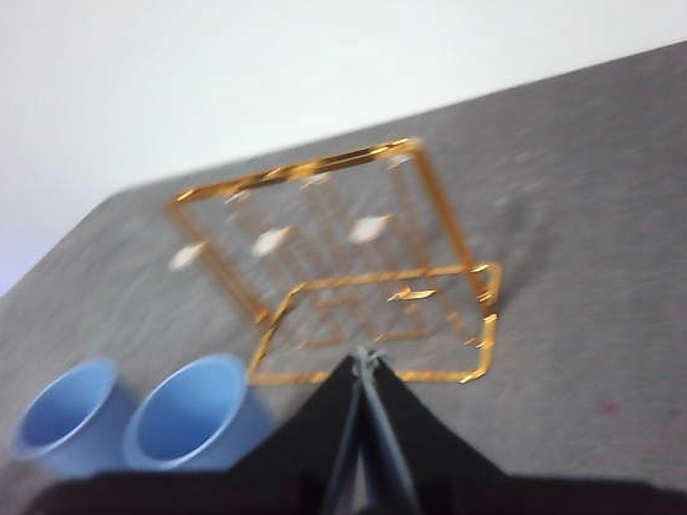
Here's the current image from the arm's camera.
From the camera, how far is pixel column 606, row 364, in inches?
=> 14.4 in
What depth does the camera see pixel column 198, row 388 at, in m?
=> 0.394 m
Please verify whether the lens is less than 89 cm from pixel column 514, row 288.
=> yep
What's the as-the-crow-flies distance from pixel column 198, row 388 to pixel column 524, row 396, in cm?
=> 22.7 cm
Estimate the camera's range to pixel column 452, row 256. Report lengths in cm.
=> 52.0 cm
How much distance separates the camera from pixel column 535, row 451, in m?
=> 0.342 m
